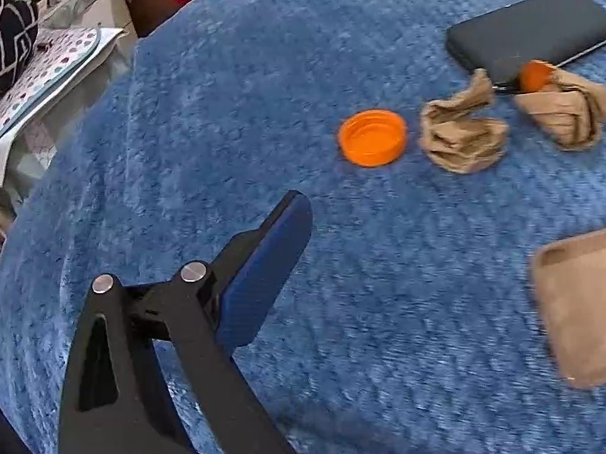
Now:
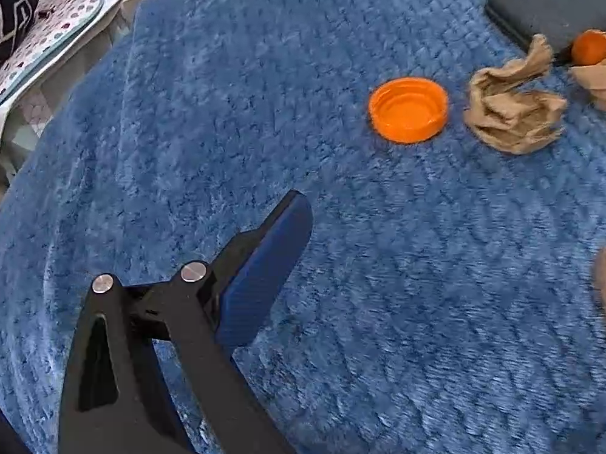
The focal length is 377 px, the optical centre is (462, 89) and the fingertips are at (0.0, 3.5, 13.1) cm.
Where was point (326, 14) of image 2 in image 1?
[305, 54]
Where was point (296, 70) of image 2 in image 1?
[278, 105]
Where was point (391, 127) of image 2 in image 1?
[358, 153]
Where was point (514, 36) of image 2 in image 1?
[470, 68]
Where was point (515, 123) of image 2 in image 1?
[460, 147]
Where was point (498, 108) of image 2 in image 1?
[444, 134]
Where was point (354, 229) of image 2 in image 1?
[326, 238]
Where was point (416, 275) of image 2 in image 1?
[375, 275]
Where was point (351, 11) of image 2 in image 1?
[326, 50]
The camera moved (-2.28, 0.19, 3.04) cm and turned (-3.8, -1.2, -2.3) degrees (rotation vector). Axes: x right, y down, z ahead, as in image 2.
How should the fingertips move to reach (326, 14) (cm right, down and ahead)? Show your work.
Match in image 1: (305, 54)
Lens distortion: too large to triangulate
Depth by eye ≈ 26.3 cm
Right of the camera ≈ -10.0 cm
Down from the camera ≈ -5.6 cm
Offset = (right, down, depth) - fingertips = (-10.0, -5.6, 26.3) - (0.0, 3.5, 13.1) = (-10.0, -9.1, 13.2) cm
Between the fingers? no
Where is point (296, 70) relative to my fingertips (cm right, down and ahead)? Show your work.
Match in image 1: (278, 105)
Lens distortion: too large to triangulate
Depth by eye ≈ 22.3 cm
Right of the camera ≈ -10.5 cm
Down from the camera ≈ -1.2 cm
Offset = (right, down, depth) - fingertips = (-10.5, -1.2, 22.3) - (0.0, 3.5, 13.1) = (-10.5, -4.7, 9.2) cm
Between the fingers? no
